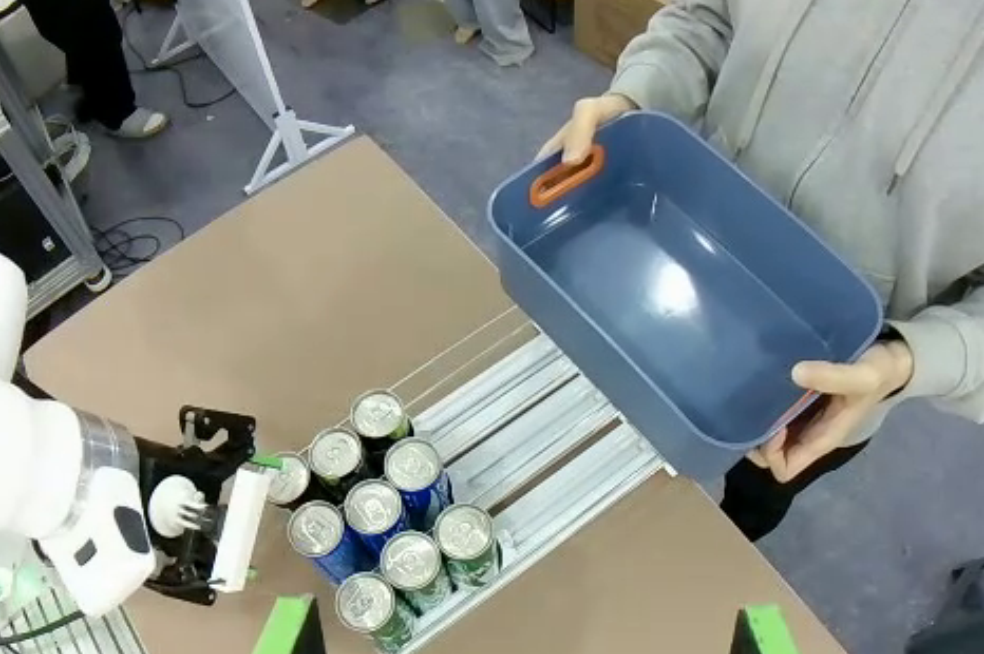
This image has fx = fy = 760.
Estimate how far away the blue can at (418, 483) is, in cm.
67.1
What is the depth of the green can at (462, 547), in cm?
64.9
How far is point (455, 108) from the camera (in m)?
2.267
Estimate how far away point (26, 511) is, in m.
0.375
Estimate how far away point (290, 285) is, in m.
0.937
